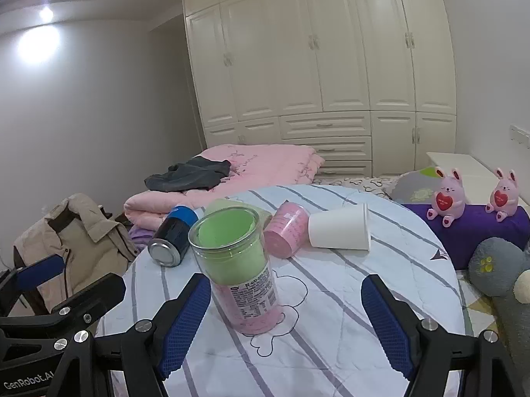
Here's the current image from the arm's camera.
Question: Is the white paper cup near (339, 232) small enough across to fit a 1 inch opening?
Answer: no

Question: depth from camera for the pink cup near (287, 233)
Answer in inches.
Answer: 13.5

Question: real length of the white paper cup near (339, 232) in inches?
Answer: 3.5

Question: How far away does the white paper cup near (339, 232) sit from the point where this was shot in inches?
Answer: 12.9

